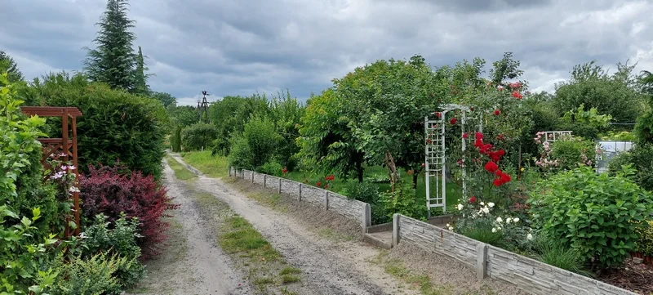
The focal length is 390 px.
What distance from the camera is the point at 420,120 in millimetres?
7867

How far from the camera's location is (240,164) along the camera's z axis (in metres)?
16.5

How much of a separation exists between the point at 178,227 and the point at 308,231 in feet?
9.55

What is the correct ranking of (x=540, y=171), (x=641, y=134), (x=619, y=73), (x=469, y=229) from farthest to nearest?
(x=619, y=73) > (x=540, y=171) > (x=641, y=134) > (x=469, y=229)

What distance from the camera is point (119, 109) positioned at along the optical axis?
809 cm

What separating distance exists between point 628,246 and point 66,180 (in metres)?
6.31

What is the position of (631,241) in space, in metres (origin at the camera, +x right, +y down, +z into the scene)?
(3.08, 0.95, 3.89)

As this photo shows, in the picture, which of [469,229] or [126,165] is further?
[126,165]

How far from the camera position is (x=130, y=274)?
15.8 ft

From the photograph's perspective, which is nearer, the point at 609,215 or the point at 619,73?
the point at 609,215

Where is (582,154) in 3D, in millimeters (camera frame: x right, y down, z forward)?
(6026, 154, 9078)

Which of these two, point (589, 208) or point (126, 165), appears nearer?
point (589, 208)

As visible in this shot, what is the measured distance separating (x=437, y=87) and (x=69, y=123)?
25.1ft

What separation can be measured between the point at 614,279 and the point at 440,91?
4.88 metres

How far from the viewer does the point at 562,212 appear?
4109mm

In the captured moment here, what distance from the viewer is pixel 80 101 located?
7766mm

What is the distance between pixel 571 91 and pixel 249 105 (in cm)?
1905

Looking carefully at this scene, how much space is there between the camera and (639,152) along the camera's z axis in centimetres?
734

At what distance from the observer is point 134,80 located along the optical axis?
1412 cm

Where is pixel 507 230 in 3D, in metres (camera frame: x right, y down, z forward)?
(2.48, 1.13, 5.29)

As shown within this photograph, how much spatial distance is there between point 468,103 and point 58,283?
6.64m

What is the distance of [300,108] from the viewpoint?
732 inches

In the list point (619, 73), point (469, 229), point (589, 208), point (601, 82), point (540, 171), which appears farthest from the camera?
point (619, 73)
